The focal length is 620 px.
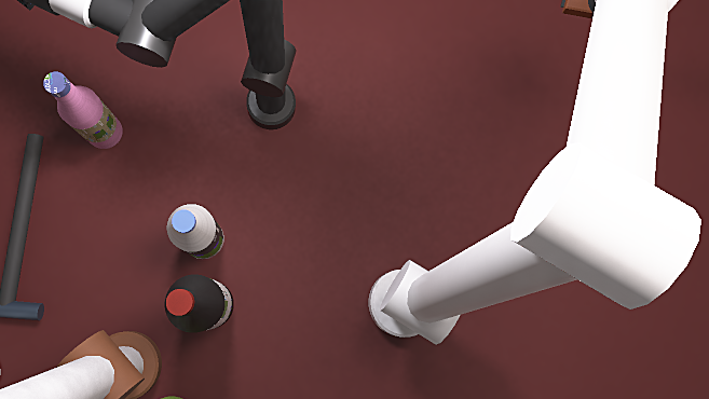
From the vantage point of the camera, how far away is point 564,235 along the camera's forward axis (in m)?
0.411

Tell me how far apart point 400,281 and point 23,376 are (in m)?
0.611

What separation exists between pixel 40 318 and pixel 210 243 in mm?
317

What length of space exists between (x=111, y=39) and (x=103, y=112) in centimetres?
20.6

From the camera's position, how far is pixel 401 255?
1.043m

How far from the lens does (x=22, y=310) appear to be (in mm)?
935

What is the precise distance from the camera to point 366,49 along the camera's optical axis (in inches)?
43.32

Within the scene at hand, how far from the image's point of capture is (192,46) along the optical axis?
106.6cm

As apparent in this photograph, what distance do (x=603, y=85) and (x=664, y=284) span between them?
0.554ft

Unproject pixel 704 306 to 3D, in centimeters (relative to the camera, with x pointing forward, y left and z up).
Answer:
(108.4, -57.9, -17.8)

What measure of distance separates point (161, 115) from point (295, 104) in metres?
0.229

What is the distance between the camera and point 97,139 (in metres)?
0.965

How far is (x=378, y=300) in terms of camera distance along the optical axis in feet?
3.250

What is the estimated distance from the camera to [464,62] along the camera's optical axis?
3.661ft

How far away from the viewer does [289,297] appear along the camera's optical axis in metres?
1.011

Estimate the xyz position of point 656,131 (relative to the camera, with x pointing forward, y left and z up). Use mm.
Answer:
(483, -225, 51)

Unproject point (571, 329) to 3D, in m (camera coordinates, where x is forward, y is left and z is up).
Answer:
(1.053, -0.353, -0.213)
